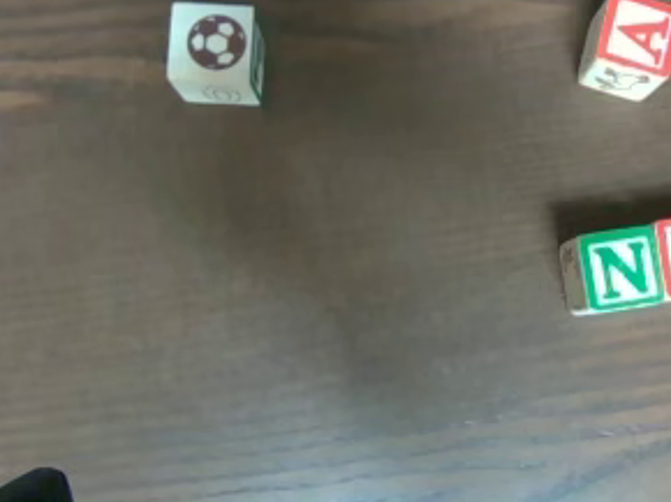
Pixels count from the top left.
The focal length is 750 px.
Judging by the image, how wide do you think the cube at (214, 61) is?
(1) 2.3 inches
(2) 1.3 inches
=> 2
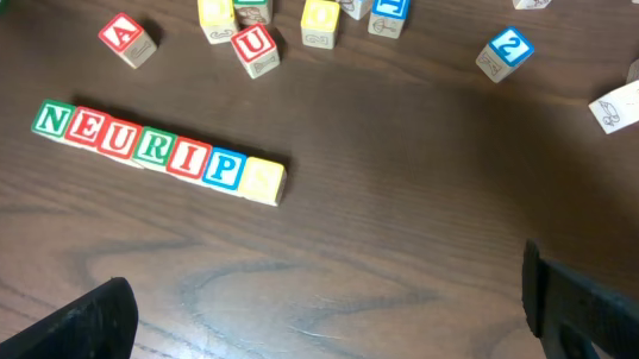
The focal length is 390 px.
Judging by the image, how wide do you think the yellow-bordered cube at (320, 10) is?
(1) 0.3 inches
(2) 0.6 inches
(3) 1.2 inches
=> 3
